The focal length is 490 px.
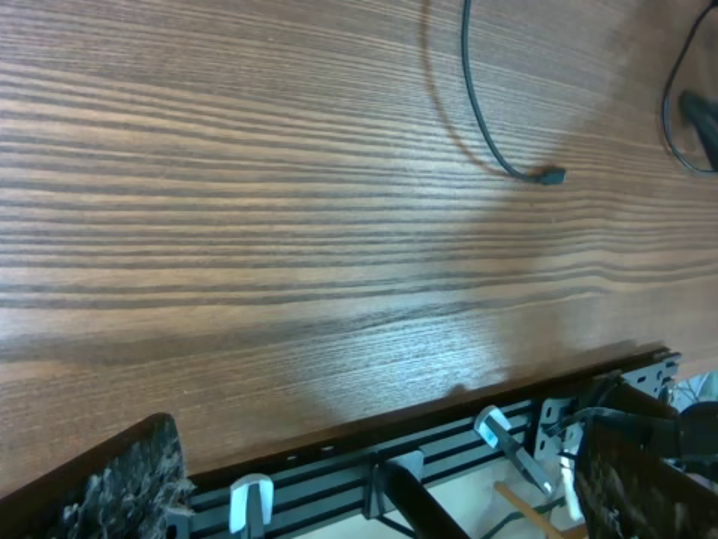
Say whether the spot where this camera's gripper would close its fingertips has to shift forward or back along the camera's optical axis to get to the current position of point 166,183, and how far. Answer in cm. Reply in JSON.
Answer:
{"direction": "forward", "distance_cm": 16.4}

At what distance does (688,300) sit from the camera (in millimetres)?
552

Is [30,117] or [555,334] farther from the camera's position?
[555,334]

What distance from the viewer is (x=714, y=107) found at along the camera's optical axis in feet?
1.442

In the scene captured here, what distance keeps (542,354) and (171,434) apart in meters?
0.411

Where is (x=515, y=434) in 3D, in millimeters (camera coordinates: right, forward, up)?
(142, 431, -150)

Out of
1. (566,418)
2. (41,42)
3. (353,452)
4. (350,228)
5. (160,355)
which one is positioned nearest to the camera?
(41,42)

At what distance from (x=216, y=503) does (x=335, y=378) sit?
107 millimetres

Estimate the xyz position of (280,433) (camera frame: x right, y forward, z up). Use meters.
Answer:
(-0.053, 0.334, -0.112)

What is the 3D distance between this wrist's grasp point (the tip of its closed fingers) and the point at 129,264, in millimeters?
211

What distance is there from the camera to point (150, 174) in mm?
254

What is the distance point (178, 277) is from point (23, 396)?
95mm

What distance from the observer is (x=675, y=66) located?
42.8 centimetres

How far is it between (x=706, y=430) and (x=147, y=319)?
41.6 cm

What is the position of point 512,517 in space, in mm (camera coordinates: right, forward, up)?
(569, 1757, -918)

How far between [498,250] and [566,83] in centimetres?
14.1

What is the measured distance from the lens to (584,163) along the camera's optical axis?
0.404 meters

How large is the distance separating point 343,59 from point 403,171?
3.13 inches

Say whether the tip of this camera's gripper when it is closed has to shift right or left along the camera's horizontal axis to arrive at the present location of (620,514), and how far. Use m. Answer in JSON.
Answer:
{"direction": "right", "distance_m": 0.040}

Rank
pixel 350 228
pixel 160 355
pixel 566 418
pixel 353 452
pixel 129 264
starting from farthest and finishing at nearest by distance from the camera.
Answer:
pixel 566 418
pixel 353 452
pixel 350 228
pixel 160 355
pixel 129 264

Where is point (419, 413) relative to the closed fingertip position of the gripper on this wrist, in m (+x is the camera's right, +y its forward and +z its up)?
(0.045, 0.296, -0.083)

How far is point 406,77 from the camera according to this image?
1.002 feet

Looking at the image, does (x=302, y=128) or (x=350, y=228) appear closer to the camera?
(x=302, y=128)

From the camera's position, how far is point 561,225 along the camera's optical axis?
0.411m

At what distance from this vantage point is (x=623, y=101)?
407 millimetres

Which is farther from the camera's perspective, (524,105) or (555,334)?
(555,334)

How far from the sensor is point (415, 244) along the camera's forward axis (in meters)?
0.343
